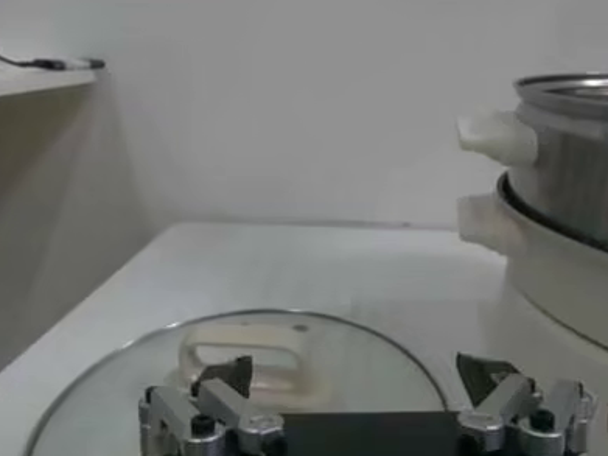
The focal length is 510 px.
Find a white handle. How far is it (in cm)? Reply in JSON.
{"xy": [492, 133], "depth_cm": 31.2}
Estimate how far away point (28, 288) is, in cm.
81.8
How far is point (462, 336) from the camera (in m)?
0.457
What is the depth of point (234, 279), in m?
0.562
